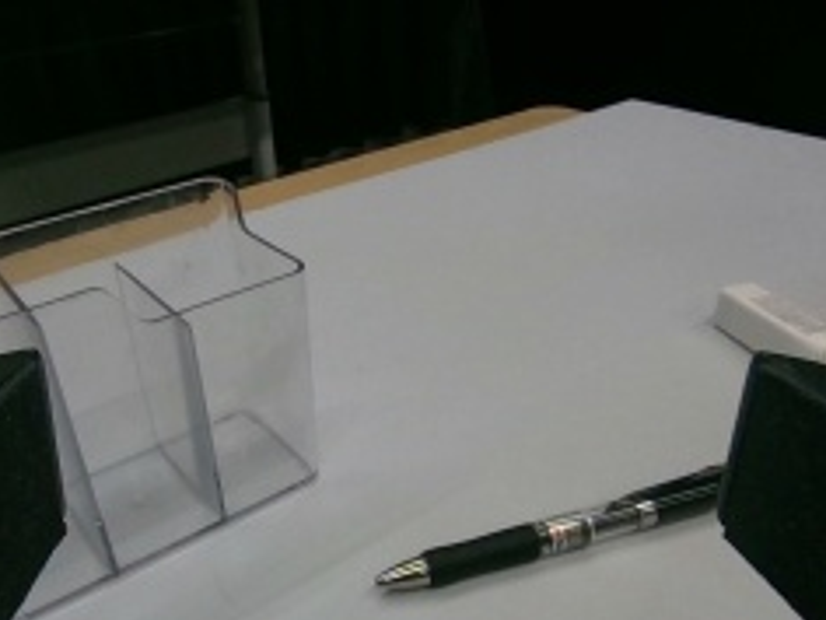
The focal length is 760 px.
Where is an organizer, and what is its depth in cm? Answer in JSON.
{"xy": [197, 331], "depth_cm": 22.5}
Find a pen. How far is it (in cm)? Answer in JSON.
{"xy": [656, 506], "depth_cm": 25.5}
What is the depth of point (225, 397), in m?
0.243
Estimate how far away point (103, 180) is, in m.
1.763
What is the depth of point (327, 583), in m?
0.247
